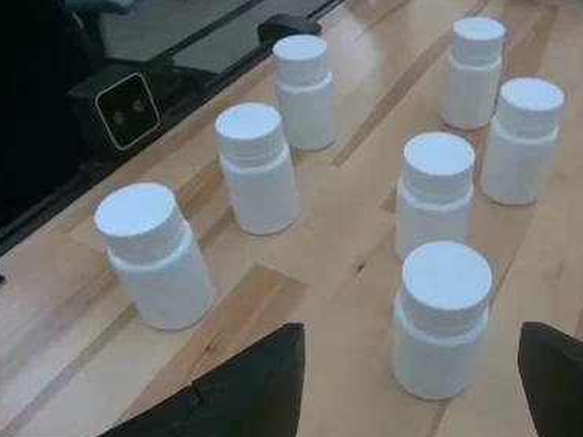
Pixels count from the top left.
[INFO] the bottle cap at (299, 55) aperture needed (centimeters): 3.5
